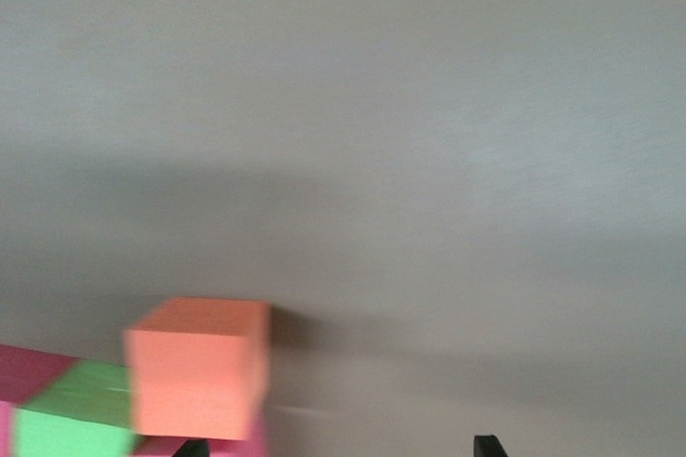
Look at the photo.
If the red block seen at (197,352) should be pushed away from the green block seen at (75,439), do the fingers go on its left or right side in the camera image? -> left
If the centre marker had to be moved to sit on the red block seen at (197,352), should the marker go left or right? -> left
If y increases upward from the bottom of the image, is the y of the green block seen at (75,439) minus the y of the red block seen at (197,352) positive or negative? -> negative
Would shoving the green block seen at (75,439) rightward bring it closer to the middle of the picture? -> yes
